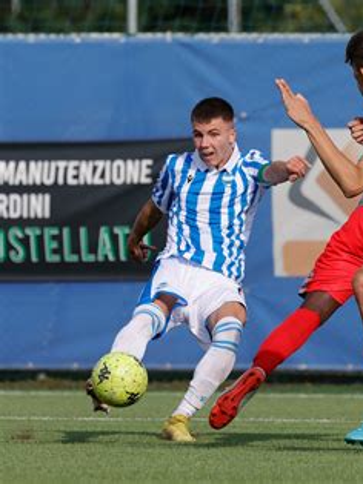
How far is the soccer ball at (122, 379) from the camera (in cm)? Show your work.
Opposite edges: (89, 379), (148, 379)
True size ~ 27.5 cm
Size in the image = 148 - 89 = 59 px
Focal length ~ 3410 px
Depth = focal length * true size / size in the image = 3410 * 27.5 / 59 = 1589.4 cm
